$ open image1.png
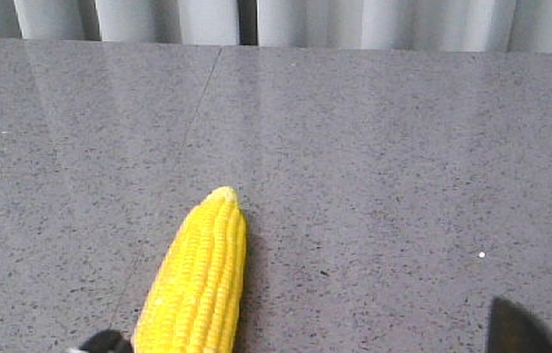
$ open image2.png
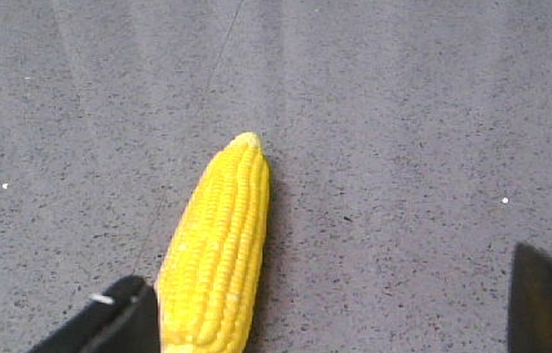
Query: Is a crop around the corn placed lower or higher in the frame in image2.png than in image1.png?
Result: Higher.
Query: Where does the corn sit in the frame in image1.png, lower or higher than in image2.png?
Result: Lower.
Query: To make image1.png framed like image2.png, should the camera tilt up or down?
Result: Down.
